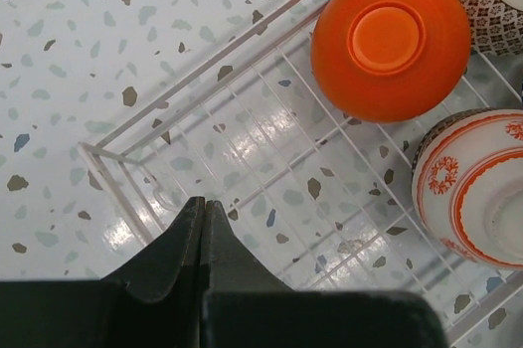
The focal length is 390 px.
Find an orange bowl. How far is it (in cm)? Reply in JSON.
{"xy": [392, 40], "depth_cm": 24.5}
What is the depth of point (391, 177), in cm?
34.6
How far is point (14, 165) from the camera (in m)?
0.36
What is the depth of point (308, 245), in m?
0.34
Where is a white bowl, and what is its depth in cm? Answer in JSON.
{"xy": [475, 174], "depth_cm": 23.8}
